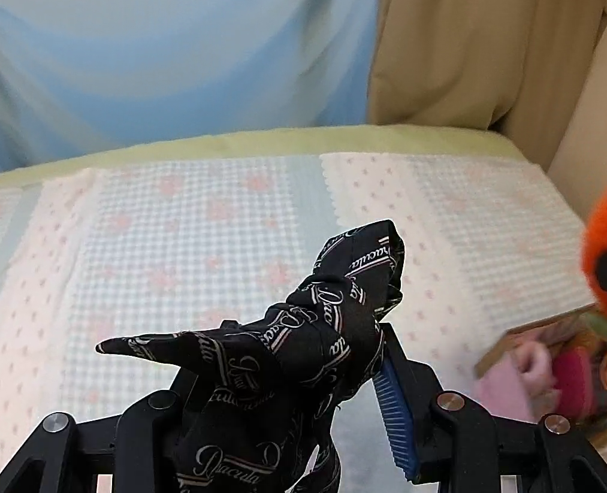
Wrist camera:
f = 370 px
the surface at (260, 117) range from camera	93.3 centimeters
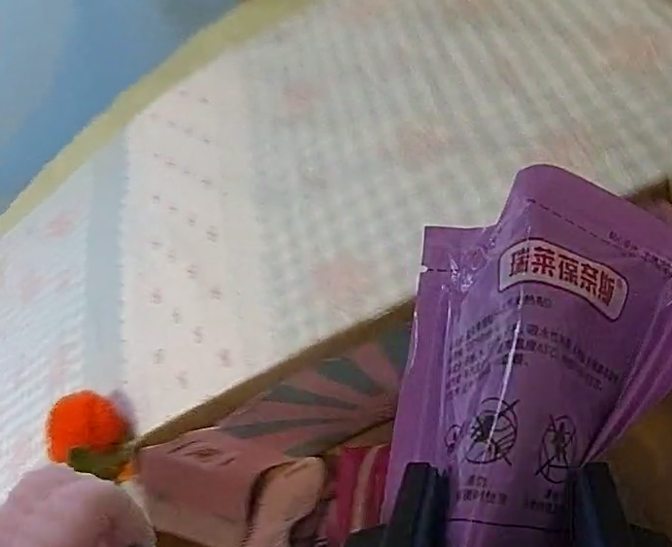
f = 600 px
the surface at (584, 442) range from camera	10.3 centimeters
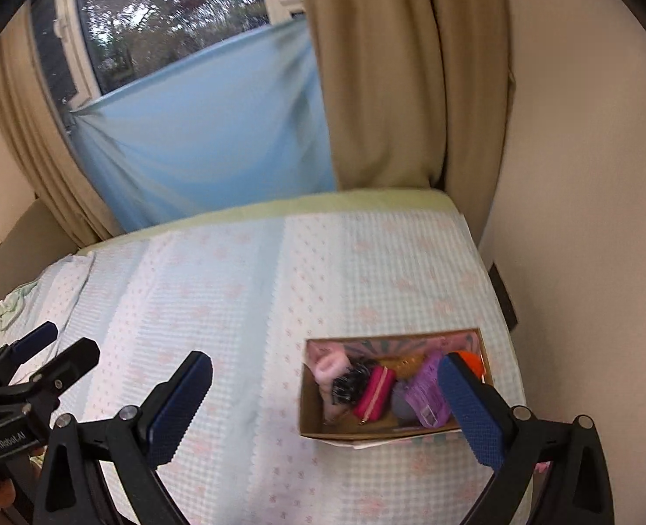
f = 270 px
the surface at (125, 205) range from camera	110.9 centimeters
